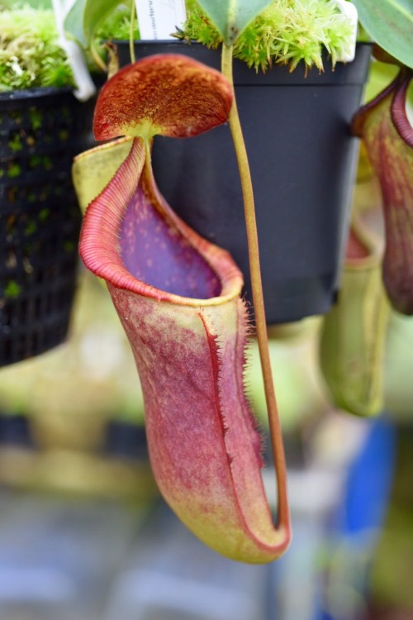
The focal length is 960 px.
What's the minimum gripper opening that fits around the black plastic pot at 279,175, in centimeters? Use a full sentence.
Measured across, the black plastic pot at 279,175 comes to 11.0cm.
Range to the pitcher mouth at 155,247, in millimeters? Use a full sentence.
The pitcher mouth at 155,247 appears at a camera distance of 390mm.
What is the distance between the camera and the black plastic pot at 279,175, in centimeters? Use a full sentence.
The camera sees the black plastic pot at 279,175 at a depth of 40.2cm.
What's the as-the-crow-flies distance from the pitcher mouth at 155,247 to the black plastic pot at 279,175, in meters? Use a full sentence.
distance from the pitcher mouth at 155,247 to the black plastic pot at 279,175 is roughly 0.061m
